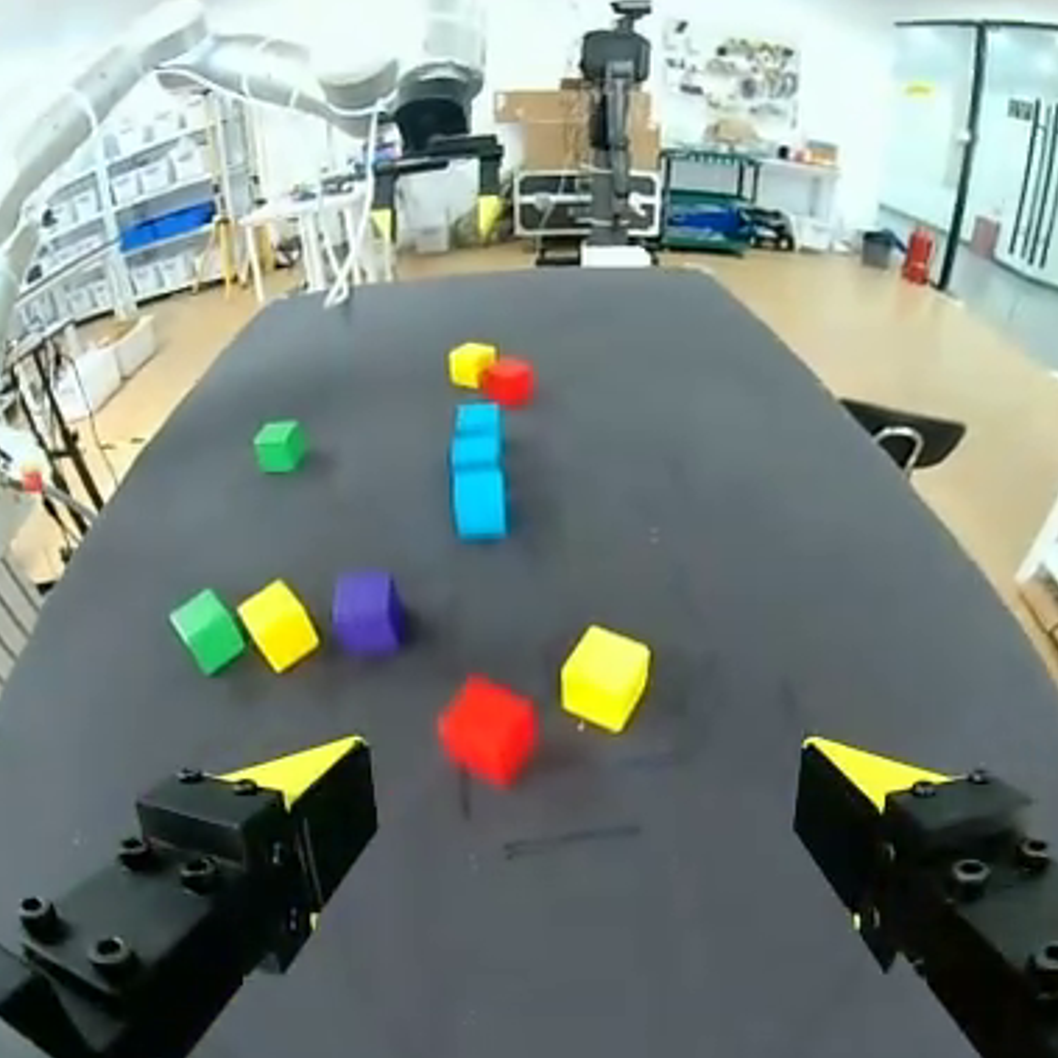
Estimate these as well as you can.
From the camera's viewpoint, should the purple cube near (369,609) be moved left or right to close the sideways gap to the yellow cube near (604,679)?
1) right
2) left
1
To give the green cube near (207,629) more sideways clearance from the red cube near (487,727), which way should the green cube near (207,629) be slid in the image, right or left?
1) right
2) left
2
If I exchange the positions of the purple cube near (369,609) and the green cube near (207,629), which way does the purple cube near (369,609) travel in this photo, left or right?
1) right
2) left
2
